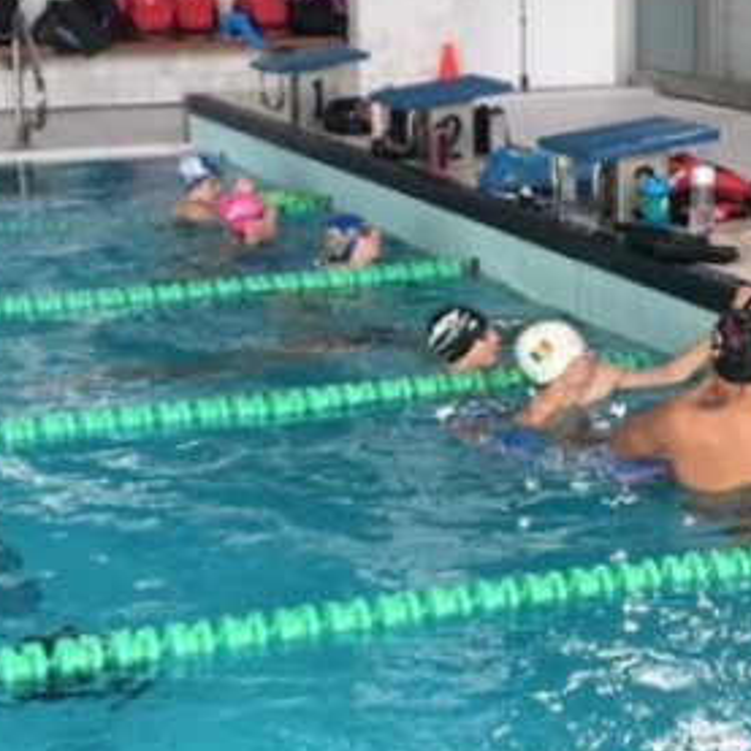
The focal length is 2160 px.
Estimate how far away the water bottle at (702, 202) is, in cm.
875.0
